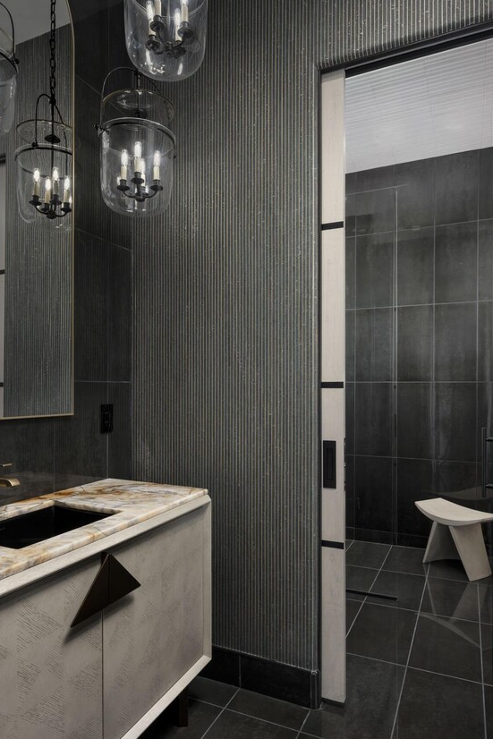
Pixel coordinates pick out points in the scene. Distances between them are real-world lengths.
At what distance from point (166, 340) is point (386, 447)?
118 centimetres

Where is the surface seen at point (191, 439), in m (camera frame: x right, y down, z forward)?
(-0.25, 0.31, 2.14)

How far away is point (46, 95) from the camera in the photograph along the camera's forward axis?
72.6 inches

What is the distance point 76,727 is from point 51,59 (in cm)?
222

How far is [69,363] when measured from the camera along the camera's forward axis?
1.92 metres

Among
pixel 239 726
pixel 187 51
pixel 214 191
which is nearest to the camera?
pixel 187 51

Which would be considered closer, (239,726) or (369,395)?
(239,726)

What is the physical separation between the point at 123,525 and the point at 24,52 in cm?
168

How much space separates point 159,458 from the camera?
7.26 ft

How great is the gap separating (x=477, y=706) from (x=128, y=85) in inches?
121

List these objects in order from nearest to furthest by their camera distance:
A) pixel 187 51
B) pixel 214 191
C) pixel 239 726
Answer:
pixel 187 51 → pixel 239 726 → pixel 214 191

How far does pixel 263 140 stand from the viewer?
2.04 metres

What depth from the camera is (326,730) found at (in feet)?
5.61

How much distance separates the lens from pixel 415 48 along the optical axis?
1830 mm

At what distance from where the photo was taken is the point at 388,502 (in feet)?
7.81

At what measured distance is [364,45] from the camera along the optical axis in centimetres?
187

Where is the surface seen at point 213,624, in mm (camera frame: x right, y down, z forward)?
(-143, 1096, 2057)

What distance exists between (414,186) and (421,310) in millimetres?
593

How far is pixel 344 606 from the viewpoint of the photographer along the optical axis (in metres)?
1.89

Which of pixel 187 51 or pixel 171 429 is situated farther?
pixel 171 429

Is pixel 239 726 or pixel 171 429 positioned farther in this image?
pixel 171 429

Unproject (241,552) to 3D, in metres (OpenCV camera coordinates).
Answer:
(-0.02, 0.77, 2.01)

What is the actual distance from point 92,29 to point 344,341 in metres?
1.72
